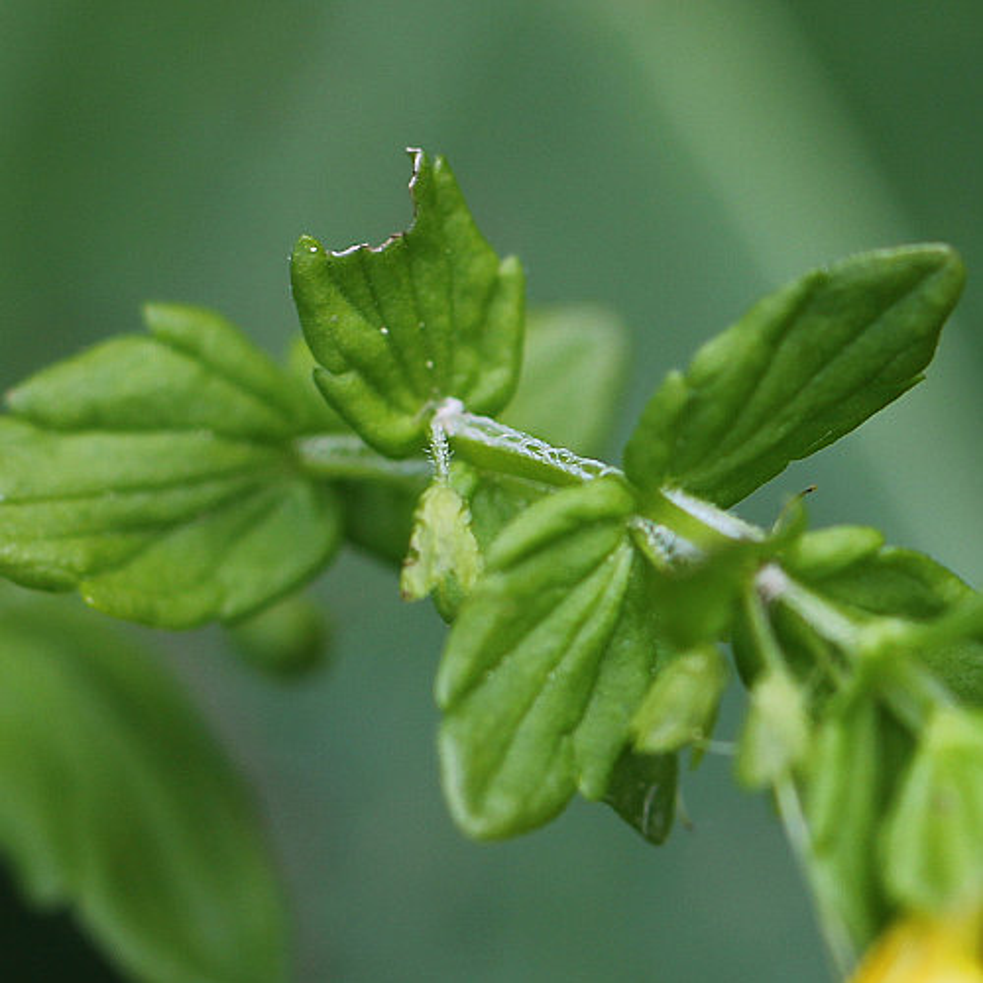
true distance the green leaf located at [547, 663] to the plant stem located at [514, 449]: 0.9 centimeters
